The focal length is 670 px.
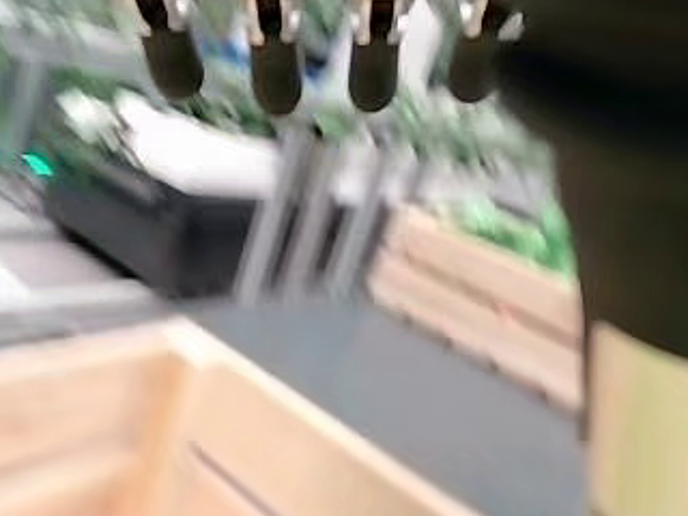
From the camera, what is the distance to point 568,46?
69 mm

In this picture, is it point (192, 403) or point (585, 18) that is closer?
point (585, 18)

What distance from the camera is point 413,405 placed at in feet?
2.168

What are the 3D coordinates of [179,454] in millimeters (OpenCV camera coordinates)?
(-88, 106, 355)

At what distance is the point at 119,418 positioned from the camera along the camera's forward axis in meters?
0.334

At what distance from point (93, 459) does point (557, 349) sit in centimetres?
58.8

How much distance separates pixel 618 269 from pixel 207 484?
30.0 centimetres

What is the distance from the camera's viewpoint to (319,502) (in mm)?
313

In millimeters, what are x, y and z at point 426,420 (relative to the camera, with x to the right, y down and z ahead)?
(80, 158, 638)

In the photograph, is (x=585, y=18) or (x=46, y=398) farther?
(x=46, y=398)

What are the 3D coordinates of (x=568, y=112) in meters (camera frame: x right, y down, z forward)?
(0.024, -0.015, 0.072)

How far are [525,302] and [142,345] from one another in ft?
1.855

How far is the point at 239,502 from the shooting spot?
0.335 metres

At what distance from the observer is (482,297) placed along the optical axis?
83.7cm

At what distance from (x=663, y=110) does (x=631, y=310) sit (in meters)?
0.035

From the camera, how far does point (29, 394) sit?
0.958 feet

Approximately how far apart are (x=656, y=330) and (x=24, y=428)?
0.281m

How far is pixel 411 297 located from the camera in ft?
2.937

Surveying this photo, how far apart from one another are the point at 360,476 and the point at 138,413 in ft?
0.402

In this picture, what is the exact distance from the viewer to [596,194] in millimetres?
83
